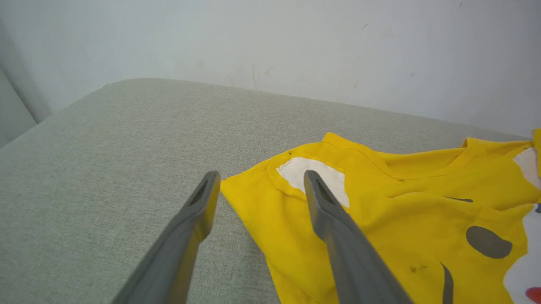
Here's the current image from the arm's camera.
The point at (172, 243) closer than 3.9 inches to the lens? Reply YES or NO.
YES

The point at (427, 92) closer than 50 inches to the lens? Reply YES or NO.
YES

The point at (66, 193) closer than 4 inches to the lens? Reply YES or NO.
NO

